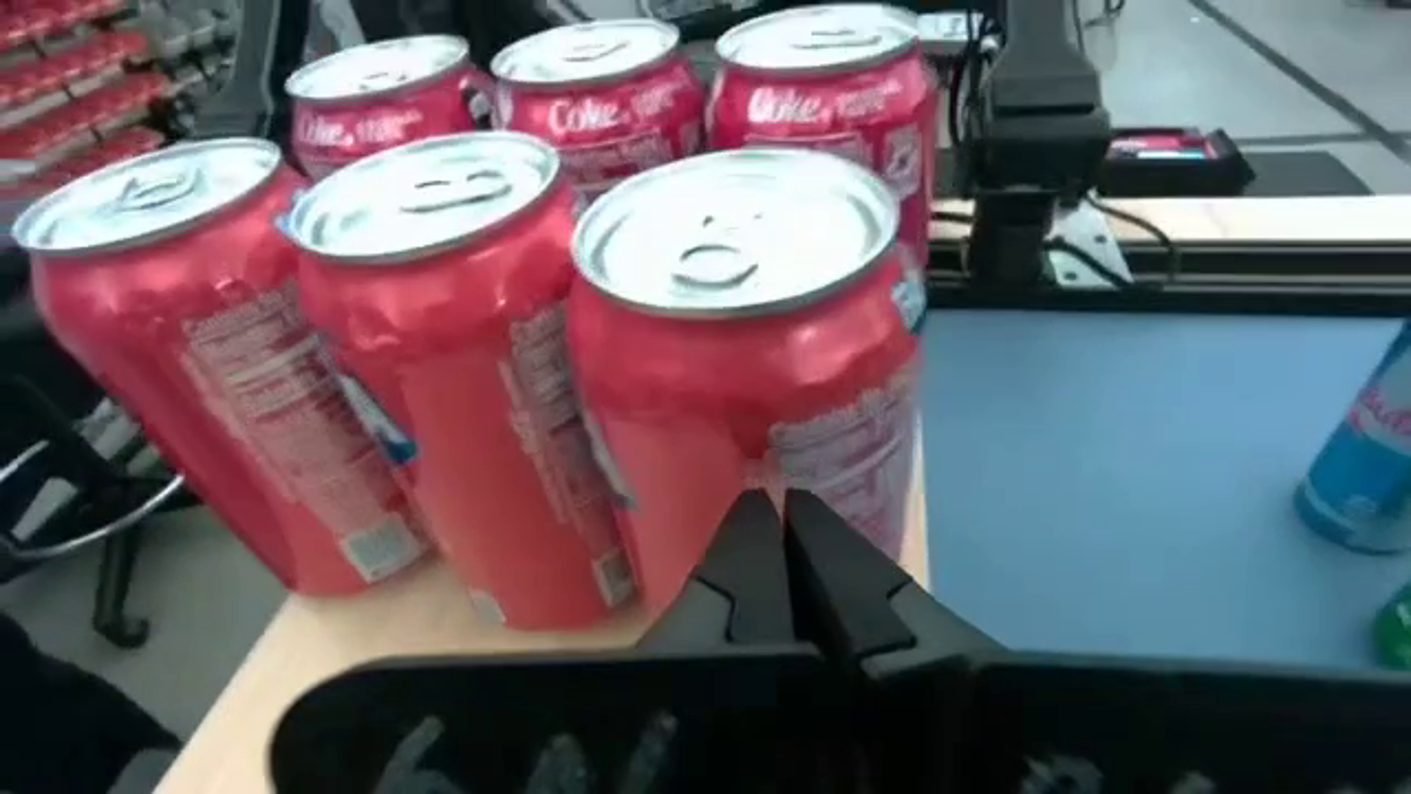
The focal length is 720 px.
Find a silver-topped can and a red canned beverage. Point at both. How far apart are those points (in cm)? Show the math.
Silver-topped can: at (380, 95), depth: about 19.7 cm
Red canned beverage: at (164, 256), depth: about 14.4 cm
Offset in the image plane: about 5.9 cm
Depth offset = 19.7 - 14.4 = 5.3 cm
Distance = sqrt(offset in the image plane^2 + depth offset^2) = sqrt(5.9^2 + 5.3^2) = 7.9 cm
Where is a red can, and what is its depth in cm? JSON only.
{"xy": [433, 230], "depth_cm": 13.2}
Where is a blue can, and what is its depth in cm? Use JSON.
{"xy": [1354, 488], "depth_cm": 34.3}
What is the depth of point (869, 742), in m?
0.063
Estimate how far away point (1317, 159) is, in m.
2.352
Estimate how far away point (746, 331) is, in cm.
10.6
